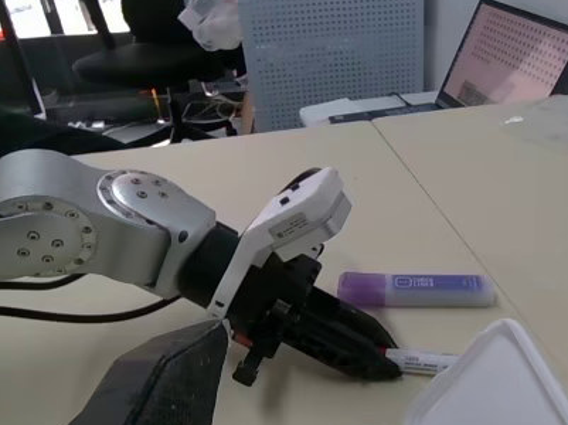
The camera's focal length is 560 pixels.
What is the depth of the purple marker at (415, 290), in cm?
40.9
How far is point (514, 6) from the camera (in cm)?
109.3
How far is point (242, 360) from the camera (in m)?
0.330
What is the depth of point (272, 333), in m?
0.331
